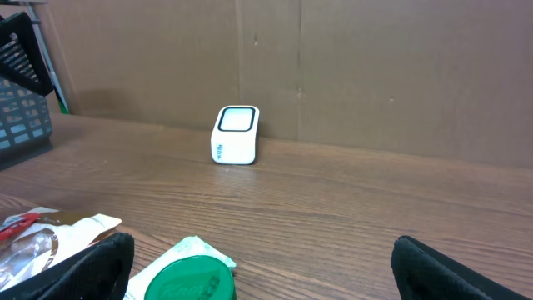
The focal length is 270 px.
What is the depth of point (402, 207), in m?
0.412
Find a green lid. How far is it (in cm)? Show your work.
Position in the image: (195, 278)
Edge pixels: (155, 277), (231, 277)
Size in the image = 231 - 155 = 76 px
True size ~ 6.0 cm
Distance from the camera = focal length * true size / size in the image = 270 * 6.0 / 76 = 21.3 cm
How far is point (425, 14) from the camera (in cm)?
46.8
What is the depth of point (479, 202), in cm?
41.8
